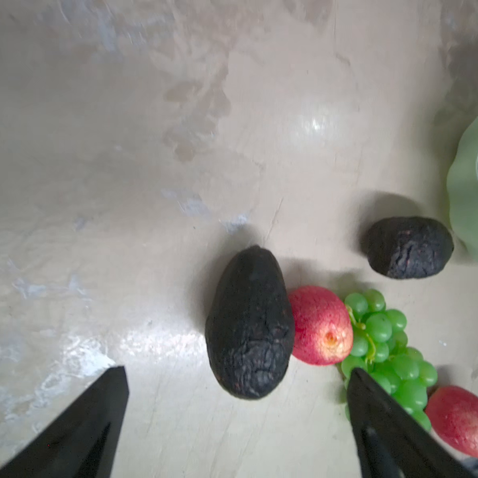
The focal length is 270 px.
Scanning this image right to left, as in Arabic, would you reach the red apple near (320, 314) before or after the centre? before
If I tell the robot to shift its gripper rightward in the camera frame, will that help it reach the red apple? yes
